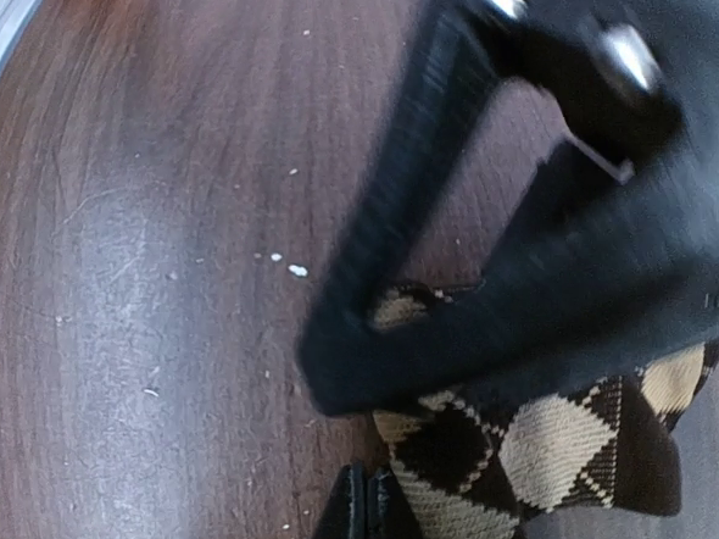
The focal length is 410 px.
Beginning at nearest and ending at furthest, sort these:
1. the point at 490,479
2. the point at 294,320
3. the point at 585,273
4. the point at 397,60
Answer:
the point at 585,273
the point at 490,479
the point at 294,320
the point at 397,60

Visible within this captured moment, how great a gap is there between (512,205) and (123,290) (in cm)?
12.8

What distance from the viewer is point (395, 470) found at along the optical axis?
3.42 inches

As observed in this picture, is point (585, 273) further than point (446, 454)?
No

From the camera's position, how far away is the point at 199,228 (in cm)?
11.1

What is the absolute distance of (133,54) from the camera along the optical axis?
12.7 centimetres

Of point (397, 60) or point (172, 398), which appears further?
point (397, 60)

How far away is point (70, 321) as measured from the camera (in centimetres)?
9.3

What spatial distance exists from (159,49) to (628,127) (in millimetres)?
156

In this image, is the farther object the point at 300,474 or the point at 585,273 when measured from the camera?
the point at 300,474

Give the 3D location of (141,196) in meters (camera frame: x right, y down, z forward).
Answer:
(-0.065, -0.021, 0.110)

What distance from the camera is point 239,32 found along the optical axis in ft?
0.46

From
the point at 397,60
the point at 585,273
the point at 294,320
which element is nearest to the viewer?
the point at 585,273

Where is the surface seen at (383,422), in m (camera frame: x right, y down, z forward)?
(0.006, 0.039, 0.100)

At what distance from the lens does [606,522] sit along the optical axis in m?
0.10

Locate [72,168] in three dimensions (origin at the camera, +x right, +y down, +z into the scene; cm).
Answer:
(-9.2, -3.2, 10.7)

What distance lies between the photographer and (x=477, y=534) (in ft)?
0.23

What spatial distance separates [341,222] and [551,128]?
0.11m

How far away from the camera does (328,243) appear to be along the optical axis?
0.12 meters

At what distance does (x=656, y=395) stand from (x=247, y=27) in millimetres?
211

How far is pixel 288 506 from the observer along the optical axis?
0.298ft

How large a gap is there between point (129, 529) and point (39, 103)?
0.14 m
